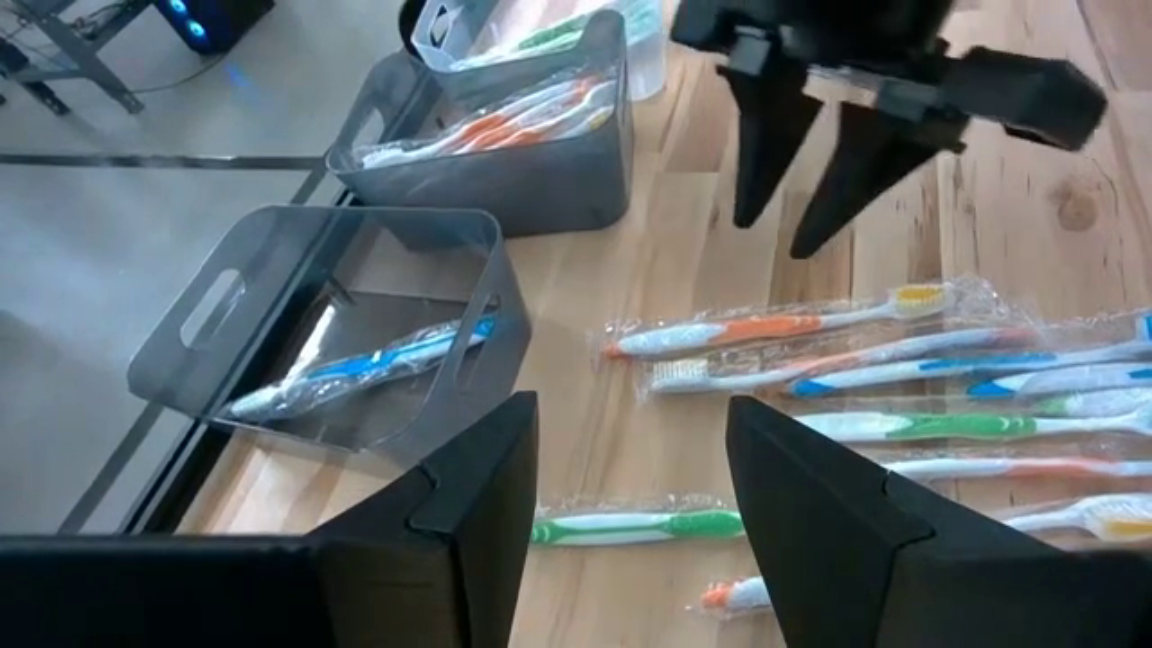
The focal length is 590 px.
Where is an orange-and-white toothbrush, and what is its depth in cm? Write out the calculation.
Position in the image: (913, 303)
Edge pixels: (605, 353), (953, 295)
Apparent size = √((953 - 605)² + (353 - 295)²) = 353 px
Actual size ≈ 18.9 cm
Distance = focal length · actual size / apparent size = 590 · 18.9 / 353 = 31.6 cm
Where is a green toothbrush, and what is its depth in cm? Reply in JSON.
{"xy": [598, 530], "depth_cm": 27.9}
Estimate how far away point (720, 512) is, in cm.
26.9
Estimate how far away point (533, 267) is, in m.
0.396
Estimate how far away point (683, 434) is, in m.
0.301
